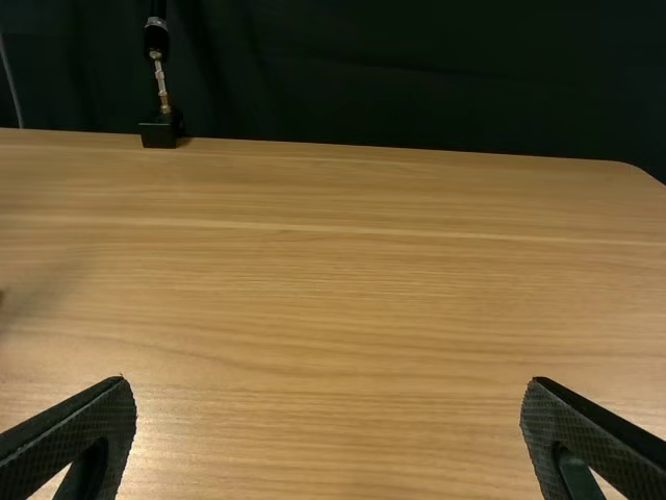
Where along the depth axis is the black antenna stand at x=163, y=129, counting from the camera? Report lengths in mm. 551 mm.
